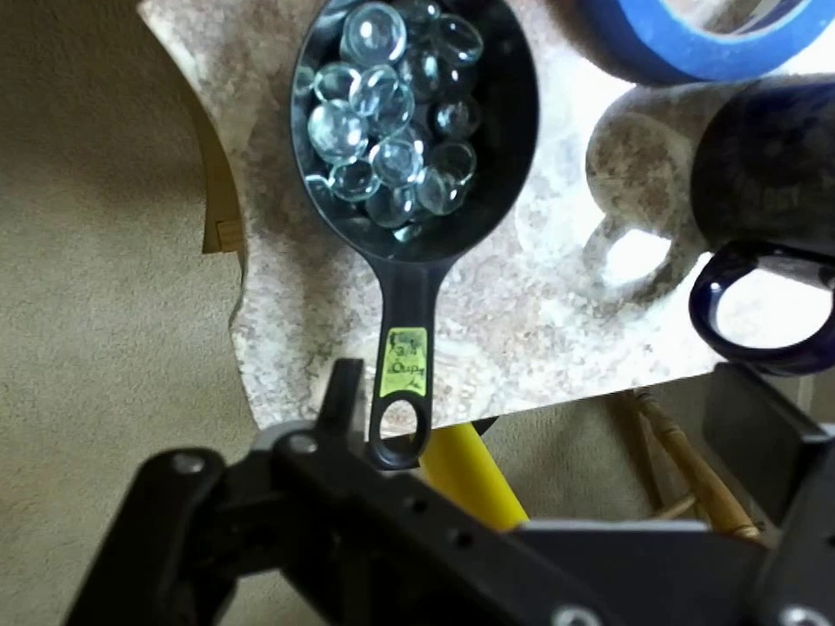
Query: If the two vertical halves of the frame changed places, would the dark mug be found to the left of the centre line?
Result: yes
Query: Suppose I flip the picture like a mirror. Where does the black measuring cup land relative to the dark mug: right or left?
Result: right
